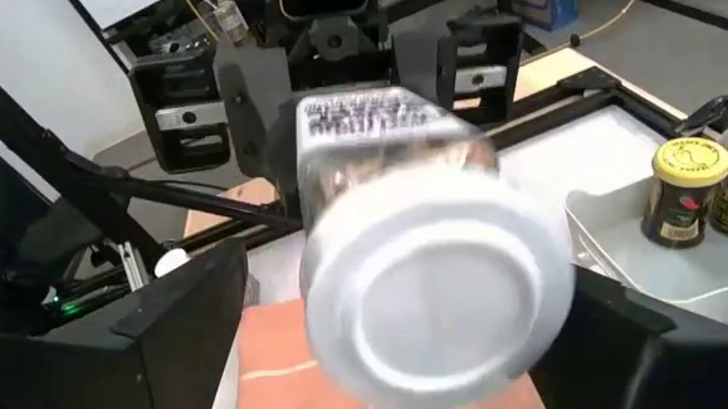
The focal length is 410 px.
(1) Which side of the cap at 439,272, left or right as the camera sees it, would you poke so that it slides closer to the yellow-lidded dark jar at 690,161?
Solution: left
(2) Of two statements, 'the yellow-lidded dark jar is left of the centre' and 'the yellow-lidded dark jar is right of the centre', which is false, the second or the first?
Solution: the first
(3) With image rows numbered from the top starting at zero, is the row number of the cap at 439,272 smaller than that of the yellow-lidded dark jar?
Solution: no
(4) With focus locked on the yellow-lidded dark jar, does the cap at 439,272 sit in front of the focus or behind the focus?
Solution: in front of the focus
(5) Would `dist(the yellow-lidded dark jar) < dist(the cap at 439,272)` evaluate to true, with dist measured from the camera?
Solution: no
